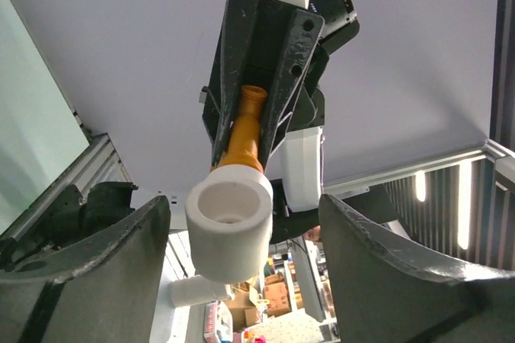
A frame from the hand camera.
Question: What is the 3D position of the orange faucet relative to the camera, given as x, y, z in metres with axes x right, y down, z forward?
Answer: (-0.005, -0.004, 0.191)

Question: From the gripper camera's point of view, where exactly is the white elbow fitting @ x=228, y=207? Please answer with x, y, z in metres using the axes x right, y down, z forward.
Answer: (-0.010, 0.021, 0.147)

